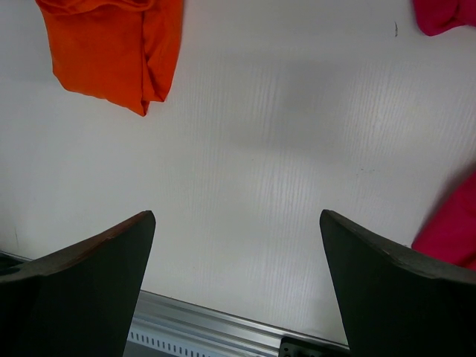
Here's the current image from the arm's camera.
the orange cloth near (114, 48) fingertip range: 273 millimeters
